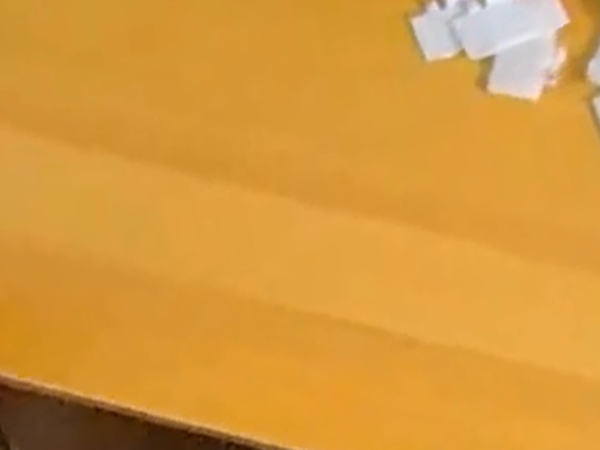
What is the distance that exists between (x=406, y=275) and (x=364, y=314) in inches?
0.91

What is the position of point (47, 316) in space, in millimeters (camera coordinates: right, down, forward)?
(-102, 37, 440)

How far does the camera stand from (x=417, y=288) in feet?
1.390

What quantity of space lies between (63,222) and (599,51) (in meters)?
0.238

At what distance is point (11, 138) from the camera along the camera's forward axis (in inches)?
17.76

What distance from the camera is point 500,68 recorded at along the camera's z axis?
452 millimetres

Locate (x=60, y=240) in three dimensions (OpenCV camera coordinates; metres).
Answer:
(-0.096, 0.006, 0.435)

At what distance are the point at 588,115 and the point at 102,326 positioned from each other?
0.220 metres

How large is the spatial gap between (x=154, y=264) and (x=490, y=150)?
0.482 ft

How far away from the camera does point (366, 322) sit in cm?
42.2

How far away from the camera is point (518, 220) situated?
0.429 metres

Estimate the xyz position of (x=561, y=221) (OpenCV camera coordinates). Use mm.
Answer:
(108, -1, 427)

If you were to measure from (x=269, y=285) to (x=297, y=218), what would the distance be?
0.098 feet

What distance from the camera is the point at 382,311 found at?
422 millimetres

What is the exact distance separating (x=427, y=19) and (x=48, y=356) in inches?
8.54

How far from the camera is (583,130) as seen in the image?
0.437 meters

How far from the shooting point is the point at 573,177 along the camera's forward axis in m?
0.431

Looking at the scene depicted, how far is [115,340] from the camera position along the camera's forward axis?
432 mm
